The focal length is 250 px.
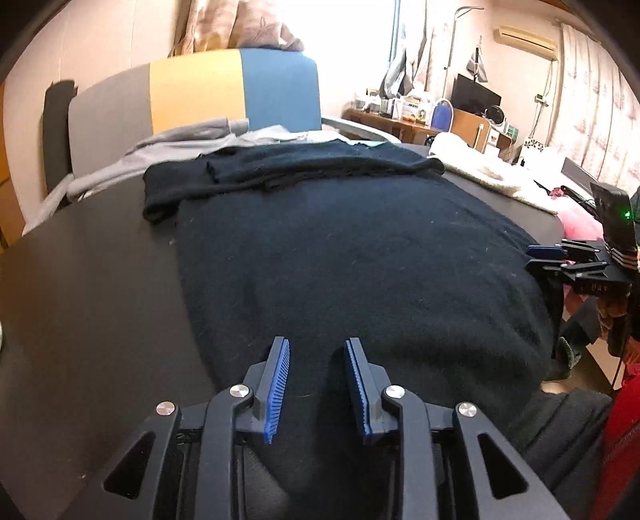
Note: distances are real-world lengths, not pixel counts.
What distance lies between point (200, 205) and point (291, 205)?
9.0cm

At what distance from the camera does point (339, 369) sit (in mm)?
112

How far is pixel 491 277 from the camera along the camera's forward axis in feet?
0.536

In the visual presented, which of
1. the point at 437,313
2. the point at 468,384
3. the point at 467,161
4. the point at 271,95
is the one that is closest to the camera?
the point at 468,384

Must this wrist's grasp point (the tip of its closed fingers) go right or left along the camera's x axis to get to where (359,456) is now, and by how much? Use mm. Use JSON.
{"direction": "right", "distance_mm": 19}

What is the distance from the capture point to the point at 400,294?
14.7 cm

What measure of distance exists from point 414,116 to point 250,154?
1.443 m

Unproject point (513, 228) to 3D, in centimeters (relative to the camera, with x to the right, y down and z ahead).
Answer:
(27.2, -7.0, 25.2)

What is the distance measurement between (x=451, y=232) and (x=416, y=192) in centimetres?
9.4

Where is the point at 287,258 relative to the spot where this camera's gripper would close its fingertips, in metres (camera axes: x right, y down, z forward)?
(-0.018, -0.048, 0.033)

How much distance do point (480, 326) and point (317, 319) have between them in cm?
10.1

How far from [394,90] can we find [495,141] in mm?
1224

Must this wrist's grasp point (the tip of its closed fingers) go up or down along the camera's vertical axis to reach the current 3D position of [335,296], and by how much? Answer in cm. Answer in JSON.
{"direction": "up", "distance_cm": 2.5}

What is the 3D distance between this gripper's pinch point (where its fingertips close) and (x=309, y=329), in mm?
11

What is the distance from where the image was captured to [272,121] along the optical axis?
87.3cm

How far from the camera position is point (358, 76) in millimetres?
1167

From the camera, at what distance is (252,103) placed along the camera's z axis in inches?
31.09

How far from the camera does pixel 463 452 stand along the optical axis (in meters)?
0.046

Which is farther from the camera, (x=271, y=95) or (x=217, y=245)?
(x=271, y=95)

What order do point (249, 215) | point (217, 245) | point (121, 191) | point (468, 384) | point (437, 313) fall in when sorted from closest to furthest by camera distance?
1. point (468, 384)
2. point (437, 313)
3. point (217, 245)
4. point (249, 215)
5. point (121, 191)

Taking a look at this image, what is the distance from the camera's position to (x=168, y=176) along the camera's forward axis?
9.38 inches

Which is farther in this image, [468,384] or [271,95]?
[271,95]

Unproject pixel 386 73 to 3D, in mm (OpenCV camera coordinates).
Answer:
(499, -1433, 1218)

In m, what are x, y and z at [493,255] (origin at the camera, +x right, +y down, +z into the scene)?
(0.171, -0.022, 0.191)

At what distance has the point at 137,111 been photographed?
563 mm

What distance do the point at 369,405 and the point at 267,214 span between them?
179 mm

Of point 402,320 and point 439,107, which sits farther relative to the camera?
point 439,107
